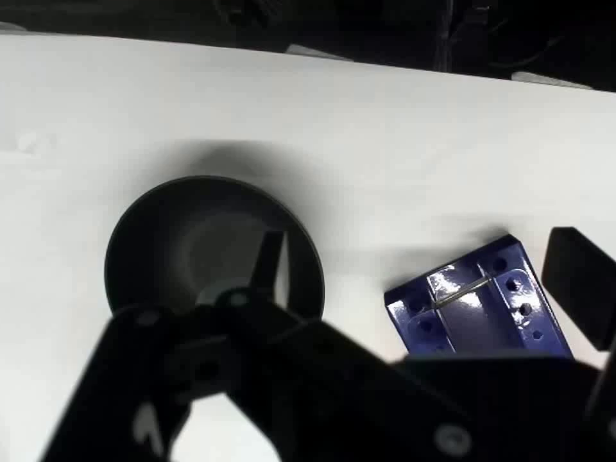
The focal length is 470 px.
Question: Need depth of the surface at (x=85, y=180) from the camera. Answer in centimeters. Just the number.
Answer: 48.5

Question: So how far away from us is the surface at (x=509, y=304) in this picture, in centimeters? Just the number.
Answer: 41.7

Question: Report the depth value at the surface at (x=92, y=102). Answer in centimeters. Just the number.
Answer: 46.4

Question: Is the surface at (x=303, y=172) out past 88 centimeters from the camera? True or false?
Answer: False.

